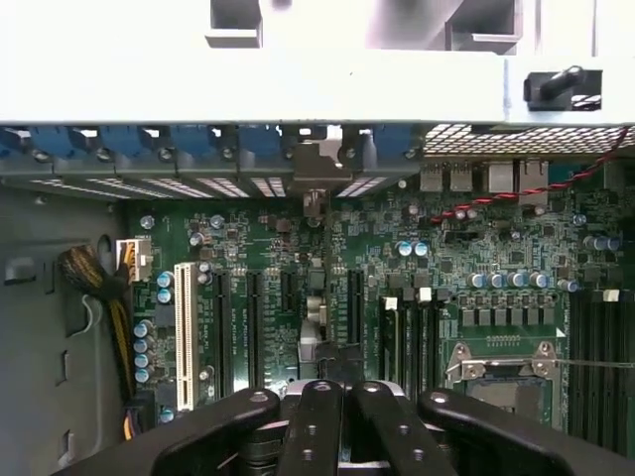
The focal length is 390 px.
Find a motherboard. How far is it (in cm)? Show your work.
Pixel: (488, 302)
Endpoints: (134, 295), (627, 321)
Span in the image = √((627 − 134)² + (321 − 295)²) = 494 px
True span ≈ 31.4 cm
Distance = focal length × true span ÷ span in the image = 390 × 31.4 ÷ 494 = 24.8 cm
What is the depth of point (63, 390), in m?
0.182
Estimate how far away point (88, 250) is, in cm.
17.5
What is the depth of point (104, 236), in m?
0.219
